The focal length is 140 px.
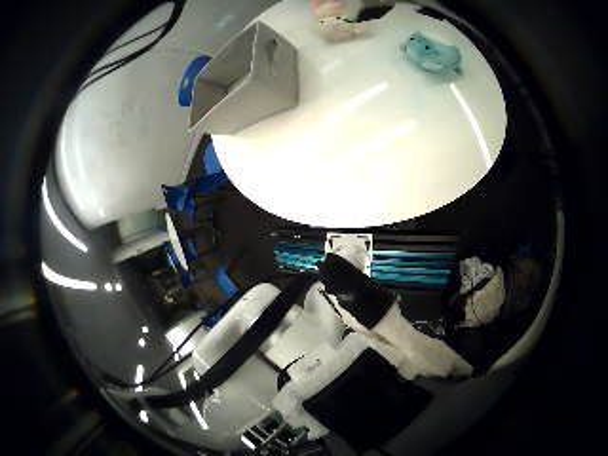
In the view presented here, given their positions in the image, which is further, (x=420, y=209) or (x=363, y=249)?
(x=363, y=249)

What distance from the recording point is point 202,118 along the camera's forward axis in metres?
0.26

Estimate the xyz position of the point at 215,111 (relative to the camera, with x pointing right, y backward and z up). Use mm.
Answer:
(-201, -242, 266)

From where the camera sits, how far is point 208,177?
32.19 inches

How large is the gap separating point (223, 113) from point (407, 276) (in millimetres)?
641

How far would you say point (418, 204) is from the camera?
22.7cm

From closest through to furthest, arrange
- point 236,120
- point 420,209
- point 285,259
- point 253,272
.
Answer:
point 420,209 < point 236,120 < point 285,259 < point 253,272

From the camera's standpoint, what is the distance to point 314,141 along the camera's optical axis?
305mm

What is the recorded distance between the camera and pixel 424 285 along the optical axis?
297 mm

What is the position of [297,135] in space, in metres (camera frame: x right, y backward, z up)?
(-0.010, -0.322, 0.223)

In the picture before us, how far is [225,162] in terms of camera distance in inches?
19.73

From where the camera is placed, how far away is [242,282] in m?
2.39

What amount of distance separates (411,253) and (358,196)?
0.21 meters

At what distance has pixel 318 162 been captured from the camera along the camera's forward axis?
0.32 m

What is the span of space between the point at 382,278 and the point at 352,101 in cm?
45.5

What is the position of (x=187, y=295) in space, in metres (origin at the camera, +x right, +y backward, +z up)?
(-5.037, -4.765, -3.142)

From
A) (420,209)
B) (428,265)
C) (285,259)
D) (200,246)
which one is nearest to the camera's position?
(420,209)

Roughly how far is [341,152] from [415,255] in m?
0.31

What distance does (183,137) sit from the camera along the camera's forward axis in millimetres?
1746

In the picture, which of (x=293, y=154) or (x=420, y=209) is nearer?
(x=420, y=209)

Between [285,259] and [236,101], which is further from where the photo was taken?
[285,259]

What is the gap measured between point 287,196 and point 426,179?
330 mm

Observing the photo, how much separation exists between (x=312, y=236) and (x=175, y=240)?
2116mm
